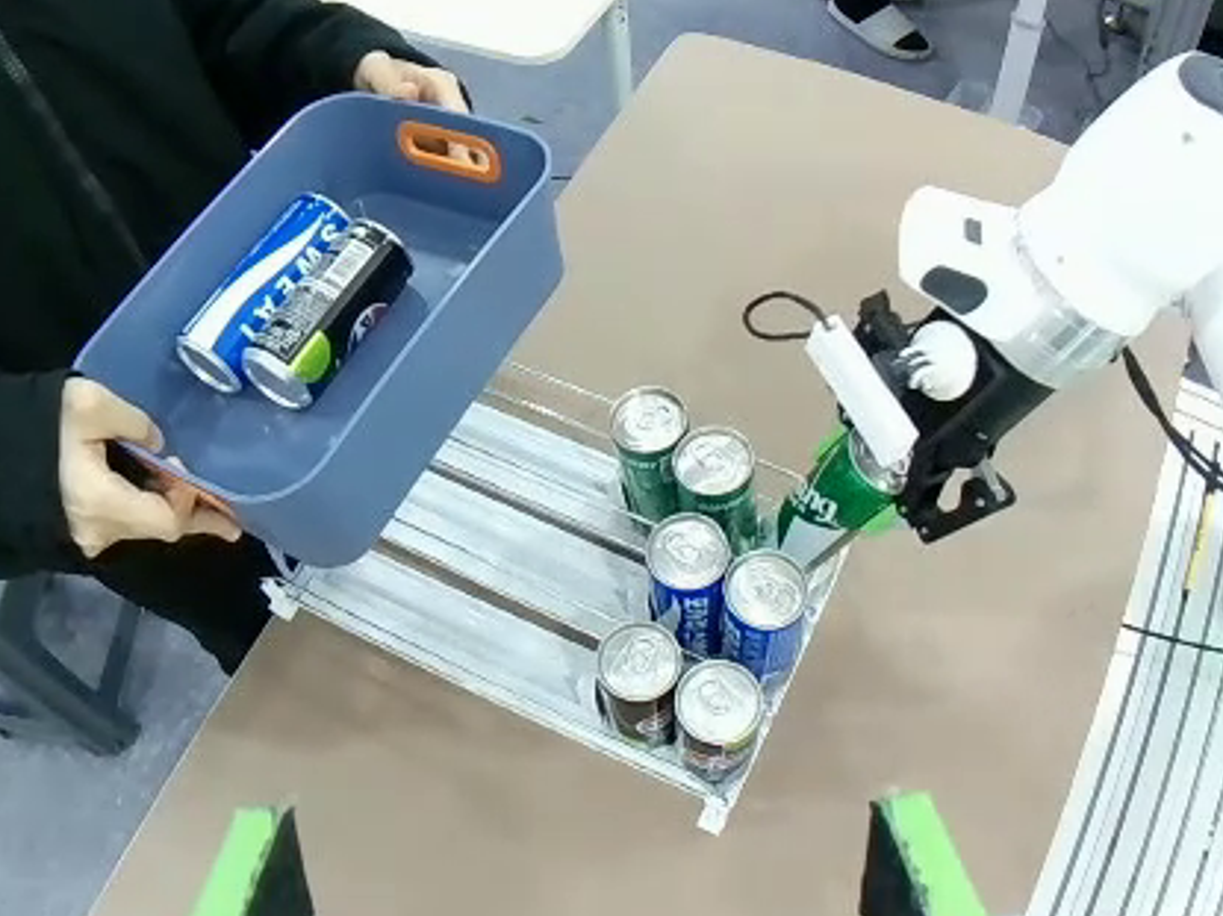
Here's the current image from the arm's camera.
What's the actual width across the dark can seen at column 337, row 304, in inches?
About 2.0 in.
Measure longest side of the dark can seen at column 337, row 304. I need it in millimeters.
About 122 mm.
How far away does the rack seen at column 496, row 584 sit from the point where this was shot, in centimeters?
About 78.9 cm.
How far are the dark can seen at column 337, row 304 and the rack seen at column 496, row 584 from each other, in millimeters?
About 275 mm.
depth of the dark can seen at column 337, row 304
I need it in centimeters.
About 59.3 cm.
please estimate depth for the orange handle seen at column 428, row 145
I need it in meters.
About 0.644 m.
